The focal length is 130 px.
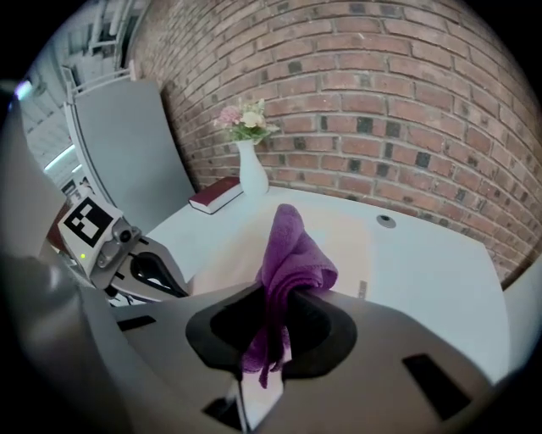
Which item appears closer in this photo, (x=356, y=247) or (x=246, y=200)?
(x=356, y=247)

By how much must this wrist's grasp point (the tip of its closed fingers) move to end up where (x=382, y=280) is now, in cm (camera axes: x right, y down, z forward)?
(21.7, 6.8, 8.0)

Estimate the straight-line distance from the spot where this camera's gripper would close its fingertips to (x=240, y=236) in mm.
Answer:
245

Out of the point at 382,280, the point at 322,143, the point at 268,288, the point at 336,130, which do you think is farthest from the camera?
the point at 322,143

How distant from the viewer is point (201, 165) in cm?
75.3

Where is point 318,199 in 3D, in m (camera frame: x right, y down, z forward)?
(0.156, -0.063, 0.424)

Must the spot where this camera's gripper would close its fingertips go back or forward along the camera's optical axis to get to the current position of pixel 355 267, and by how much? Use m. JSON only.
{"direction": "forward", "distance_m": 0.117}

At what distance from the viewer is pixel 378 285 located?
18.3 cm

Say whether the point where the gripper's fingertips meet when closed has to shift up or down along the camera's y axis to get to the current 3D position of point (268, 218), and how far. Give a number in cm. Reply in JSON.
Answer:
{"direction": "up", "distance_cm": 5.2}

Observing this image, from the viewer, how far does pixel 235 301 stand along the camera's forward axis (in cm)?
6.9

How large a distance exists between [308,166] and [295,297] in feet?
1.404

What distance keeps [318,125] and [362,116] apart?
0.127m

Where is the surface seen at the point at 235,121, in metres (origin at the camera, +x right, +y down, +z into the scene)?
(-0.106, -0.272, 0.305)

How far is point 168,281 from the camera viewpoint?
14.3 centimetres

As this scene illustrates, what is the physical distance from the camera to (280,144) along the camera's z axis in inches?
16.71

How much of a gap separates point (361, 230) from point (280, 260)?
0.943 ft

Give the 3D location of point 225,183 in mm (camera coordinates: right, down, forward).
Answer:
(-206, -152, 535)

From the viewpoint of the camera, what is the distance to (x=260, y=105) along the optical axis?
32.7 centimetres

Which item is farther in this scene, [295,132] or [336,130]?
[295,132]

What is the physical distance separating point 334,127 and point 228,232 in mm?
435

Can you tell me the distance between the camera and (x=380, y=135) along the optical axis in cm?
24.9

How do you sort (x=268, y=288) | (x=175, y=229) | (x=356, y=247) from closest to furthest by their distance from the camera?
(x=268, y=288) → (x=356, y=247) → (x=175, y=229)

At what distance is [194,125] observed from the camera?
0.573m

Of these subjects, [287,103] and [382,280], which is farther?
[287,103]

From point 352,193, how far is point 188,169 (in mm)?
1100

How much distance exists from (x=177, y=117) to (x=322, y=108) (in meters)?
0.896

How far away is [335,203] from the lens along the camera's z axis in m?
0.395
